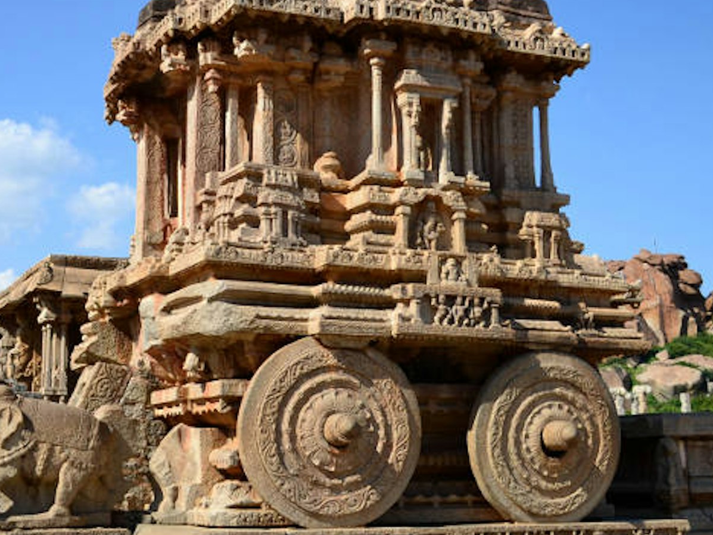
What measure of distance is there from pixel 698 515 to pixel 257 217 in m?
5.50

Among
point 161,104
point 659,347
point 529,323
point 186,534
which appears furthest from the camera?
point 659,347

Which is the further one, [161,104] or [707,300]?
[707,300]

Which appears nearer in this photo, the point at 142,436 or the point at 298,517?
the point at 298,517

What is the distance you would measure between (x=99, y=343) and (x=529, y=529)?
5.12 m

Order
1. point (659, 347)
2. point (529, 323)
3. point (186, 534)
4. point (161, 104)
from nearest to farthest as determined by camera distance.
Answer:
point (186, 534) < point (529, 323) < point (161, 104) < point (659, 347)

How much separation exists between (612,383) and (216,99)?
44961 mm

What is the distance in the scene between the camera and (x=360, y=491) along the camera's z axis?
9.55 meters

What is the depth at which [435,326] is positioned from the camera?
9.84m

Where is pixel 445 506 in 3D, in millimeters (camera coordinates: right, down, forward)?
(791, 2114, 10284)

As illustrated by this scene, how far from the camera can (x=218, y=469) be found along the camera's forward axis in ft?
31.9

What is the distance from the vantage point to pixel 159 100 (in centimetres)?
1315

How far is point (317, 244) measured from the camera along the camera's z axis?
1087cm

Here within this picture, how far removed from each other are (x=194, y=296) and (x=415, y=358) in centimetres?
217

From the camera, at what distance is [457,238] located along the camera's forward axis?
1118 centimetres

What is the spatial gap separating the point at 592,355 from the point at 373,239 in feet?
8.09

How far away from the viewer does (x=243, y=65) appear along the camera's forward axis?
11.2 meters

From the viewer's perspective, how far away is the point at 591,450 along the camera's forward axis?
10613mm

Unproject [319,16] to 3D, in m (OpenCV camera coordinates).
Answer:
(-0.36, -2.42, 11.04)

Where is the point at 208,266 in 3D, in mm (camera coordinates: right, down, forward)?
(-1242, -13, 9651)

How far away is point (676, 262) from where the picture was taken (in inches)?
3026

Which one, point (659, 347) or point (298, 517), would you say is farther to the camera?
point (659, 347)

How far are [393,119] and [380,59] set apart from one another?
61 cm
